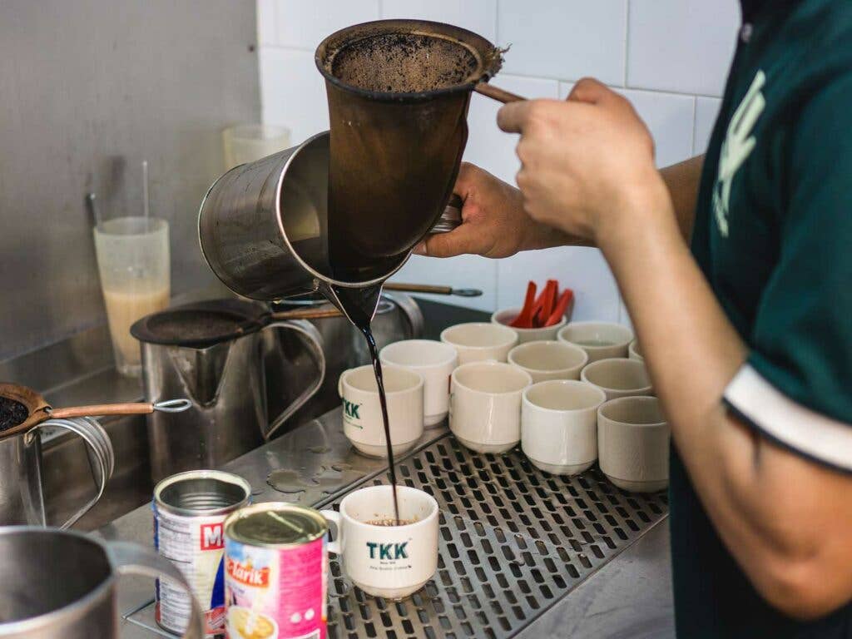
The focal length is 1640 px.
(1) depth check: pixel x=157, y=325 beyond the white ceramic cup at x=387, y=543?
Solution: yep
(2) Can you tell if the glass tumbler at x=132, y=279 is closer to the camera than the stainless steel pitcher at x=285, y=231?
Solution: nope
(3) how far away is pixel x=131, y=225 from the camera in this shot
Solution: 174.4 cm
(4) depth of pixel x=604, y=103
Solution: 101.3 cm
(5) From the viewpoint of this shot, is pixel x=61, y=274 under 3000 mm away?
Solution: yep
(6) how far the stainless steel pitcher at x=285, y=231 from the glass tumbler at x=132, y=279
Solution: 52.3 cm
